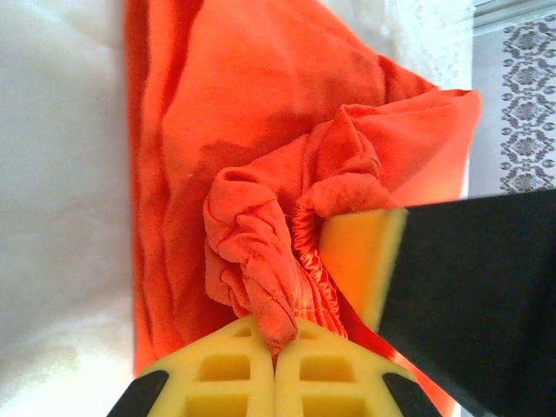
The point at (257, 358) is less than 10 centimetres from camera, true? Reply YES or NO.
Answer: YES
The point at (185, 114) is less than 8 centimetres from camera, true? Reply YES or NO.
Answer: NO
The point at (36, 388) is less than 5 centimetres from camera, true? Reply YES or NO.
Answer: NO
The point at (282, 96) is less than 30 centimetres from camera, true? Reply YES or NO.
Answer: YES
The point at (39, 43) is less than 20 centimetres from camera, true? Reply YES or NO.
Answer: YES
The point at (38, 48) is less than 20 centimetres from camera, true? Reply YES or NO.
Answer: YES
